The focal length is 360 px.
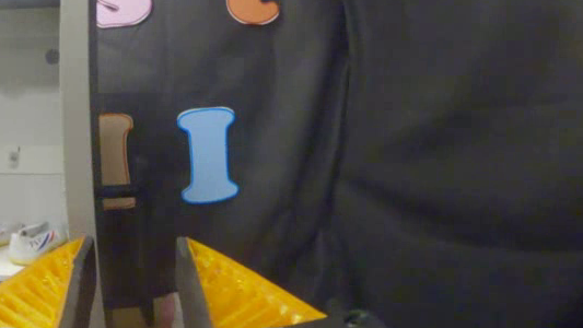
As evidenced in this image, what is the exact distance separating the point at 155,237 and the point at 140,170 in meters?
0.251

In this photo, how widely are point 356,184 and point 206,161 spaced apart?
46.7cm

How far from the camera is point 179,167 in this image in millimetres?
1011

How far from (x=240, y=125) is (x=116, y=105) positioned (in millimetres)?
371

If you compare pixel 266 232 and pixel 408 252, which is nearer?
pixel 408 252

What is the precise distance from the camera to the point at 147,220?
1.011 metres

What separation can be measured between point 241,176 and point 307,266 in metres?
0.464

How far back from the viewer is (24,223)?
64.4 cm

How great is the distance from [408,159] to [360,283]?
1.481 feet

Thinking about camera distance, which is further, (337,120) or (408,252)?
(337,120)

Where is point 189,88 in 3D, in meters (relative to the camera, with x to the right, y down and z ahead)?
(-0.291, -0.252, 0.984)

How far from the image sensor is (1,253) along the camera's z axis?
0.486 meters

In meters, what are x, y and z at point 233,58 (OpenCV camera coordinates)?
(-0.161, -0.354, 1.003)

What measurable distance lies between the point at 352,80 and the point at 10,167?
3.294 ft

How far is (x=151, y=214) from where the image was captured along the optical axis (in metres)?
1.013

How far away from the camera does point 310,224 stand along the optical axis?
3.867 ft

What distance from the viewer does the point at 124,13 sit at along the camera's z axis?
876 mm

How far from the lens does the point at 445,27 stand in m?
0.817

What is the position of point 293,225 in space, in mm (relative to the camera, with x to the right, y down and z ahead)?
(18, 227, 1157)

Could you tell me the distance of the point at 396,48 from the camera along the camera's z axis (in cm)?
96.1
